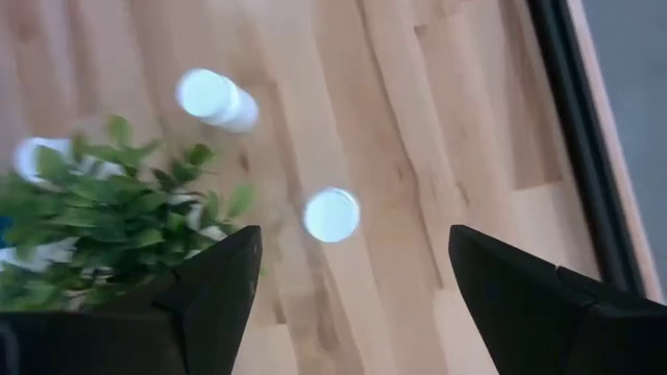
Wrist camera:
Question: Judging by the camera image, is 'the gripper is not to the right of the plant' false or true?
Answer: false

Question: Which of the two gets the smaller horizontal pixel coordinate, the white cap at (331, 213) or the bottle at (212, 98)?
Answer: the bottle

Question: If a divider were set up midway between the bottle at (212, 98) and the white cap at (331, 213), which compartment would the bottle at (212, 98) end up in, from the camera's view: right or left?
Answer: left

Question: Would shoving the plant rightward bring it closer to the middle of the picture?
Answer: yes

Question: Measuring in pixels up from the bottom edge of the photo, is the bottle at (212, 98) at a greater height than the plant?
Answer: yes

